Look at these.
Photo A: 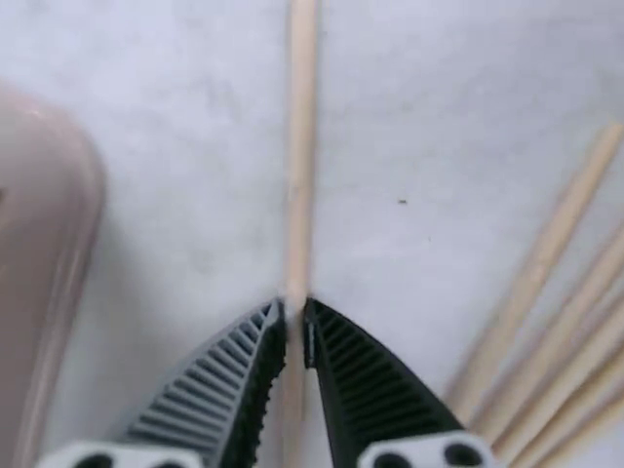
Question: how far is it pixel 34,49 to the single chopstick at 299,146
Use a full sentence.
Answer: The distance from pixel 34,49 to the single chopstick at 299,146 is 72 millimetres.

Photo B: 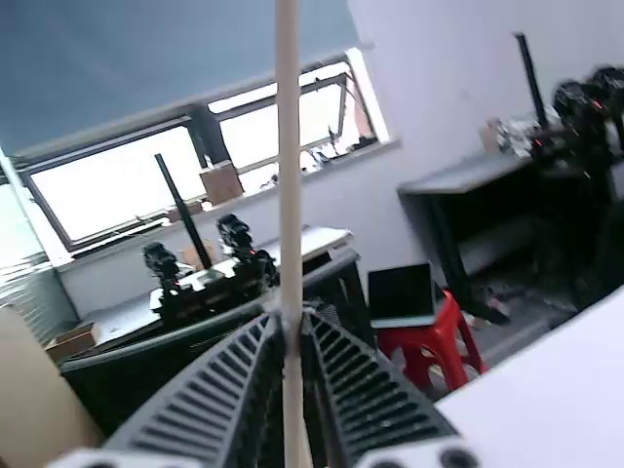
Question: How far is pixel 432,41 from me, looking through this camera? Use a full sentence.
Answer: Looking through the camera, pixel 432,41 is about 2531 millimetres away.

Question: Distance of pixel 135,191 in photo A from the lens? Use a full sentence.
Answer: Pixel 135,191 in photo A appears at a camera distance of 122 millimetres.

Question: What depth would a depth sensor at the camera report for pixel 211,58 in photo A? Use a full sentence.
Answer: In camera coordinates, pixel 211,58 in photo A has a depth of 110 millimetres.

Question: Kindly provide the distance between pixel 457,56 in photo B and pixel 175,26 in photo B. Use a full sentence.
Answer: The distance of pixel 457,56 in photo B from pixel 175,26 in photo B is about 1588 millimetres.

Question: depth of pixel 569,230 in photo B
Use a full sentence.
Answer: Pixel 569,230 in photo B lies at roughly 2063 millimetres from the camera.

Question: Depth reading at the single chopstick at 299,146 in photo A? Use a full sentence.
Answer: The single chopstick at 299,146 in photo A lies at roughly 115 millimetres from the camera.

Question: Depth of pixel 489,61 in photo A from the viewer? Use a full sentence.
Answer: From where the picture was taken, pixel 489,61 in photo A is about 105 millimetres away.

